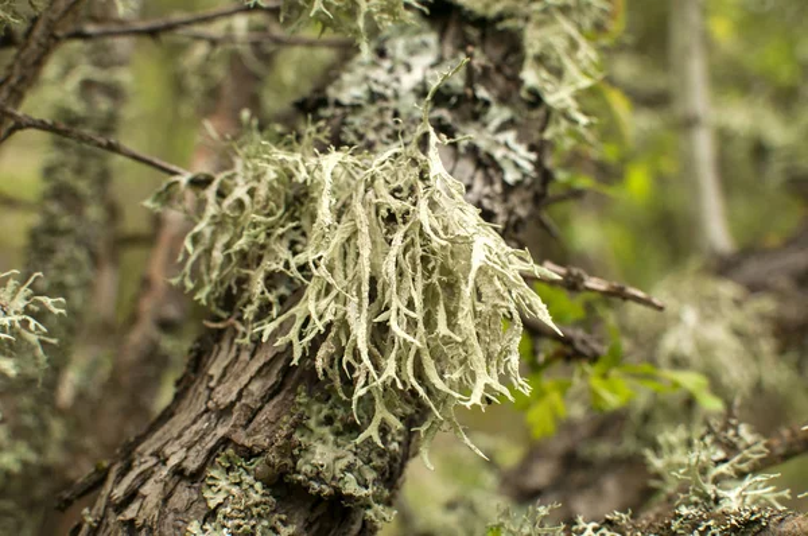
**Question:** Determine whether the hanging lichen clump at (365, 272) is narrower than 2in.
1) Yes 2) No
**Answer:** 2

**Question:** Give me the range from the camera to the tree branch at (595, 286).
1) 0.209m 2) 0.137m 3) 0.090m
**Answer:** 1

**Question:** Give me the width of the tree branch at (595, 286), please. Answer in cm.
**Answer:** 0.3cm

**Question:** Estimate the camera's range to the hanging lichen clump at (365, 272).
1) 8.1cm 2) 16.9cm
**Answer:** 2

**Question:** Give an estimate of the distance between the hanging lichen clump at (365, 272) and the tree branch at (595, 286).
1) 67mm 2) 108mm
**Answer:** 1

